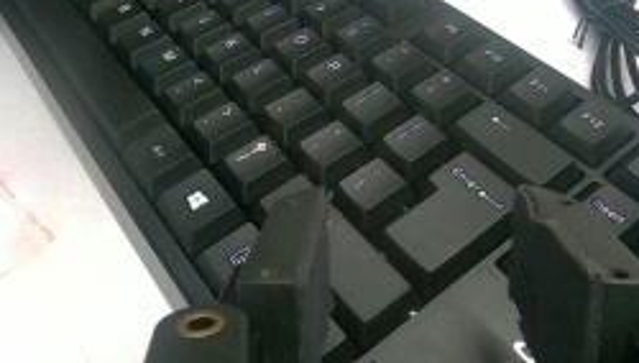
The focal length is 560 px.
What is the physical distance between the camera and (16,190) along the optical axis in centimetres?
18.8

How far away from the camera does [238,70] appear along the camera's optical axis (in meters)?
0.185

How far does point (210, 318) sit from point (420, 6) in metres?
0.155

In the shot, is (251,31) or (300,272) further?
(251,31)

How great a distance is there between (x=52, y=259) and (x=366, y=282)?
97 millimetres

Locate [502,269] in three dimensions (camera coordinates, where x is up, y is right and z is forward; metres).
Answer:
(-0.021, 0.044, 0.129)

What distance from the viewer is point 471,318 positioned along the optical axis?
122 mm

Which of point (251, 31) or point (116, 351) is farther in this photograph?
point (251, 31)

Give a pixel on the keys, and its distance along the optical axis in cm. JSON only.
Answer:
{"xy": [343, 88], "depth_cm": 17.1}

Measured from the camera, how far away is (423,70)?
173 millimetres

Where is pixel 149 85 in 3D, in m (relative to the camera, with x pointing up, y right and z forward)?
(0.031, -0.054, 0.188)

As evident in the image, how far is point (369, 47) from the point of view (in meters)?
0.181

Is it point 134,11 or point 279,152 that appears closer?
point 279,152

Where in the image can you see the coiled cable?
[627,37]

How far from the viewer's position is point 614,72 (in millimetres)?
186

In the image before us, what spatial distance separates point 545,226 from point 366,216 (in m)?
0.063

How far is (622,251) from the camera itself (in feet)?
0.237

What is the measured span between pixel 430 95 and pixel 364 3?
59 mm

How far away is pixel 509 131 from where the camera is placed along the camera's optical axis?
0.150 m
